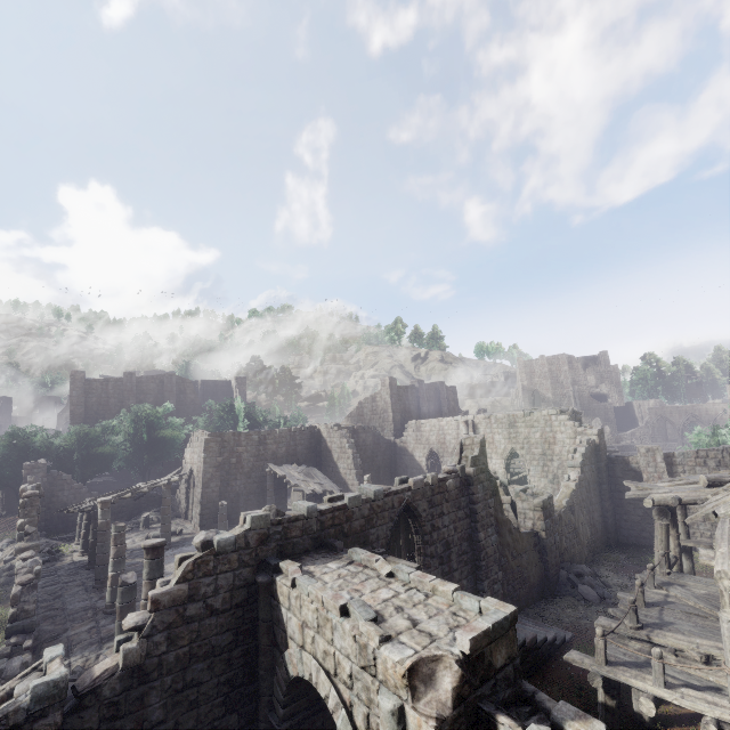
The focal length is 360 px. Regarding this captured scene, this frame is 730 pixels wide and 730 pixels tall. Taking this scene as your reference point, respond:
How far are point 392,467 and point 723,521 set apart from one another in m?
31.5

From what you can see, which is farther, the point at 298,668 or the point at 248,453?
the point at 248,453

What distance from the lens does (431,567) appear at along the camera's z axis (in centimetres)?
1299

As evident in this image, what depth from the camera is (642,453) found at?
78.9ft

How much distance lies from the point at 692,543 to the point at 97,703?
69.0ft

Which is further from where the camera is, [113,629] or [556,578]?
[556,578]

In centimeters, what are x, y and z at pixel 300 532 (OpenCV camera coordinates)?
(-173, 449, 981)

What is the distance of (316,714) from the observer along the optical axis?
821 centimetres

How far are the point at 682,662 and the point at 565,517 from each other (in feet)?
40.0

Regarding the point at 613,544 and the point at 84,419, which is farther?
the point at 84,419

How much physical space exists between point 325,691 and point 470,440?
11.5 m

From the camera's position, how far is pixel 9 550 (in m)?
22.8

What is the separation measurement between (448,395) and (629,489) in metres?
25.3

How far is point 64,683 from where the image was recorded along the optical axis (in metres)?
6.17

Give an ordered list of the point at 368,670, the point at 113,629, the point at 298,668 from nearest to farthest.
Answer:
the point at 368,670 < the point at 298,668 < the point at 113,629

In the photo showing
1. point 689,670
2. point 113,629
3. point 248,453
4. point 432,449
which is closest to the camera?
point 689,670

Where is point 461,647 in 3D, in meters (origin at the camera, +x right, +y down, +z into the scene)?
(1.40, 4.10, 5.30)

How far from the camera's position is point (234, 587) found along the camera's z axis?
8.52 m

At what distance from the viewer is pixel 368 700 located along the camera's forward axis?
565 cm

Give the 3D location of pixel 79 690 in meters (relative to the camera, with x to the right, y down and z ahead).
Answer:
(-5.22, 5.95, 6.67)

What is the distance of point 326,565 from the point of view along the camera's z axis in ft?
29.2

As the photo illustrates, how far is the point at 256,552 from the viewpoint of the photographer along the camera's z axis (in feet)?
29.5

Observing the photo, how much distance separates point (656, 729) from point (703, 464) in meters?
19.0
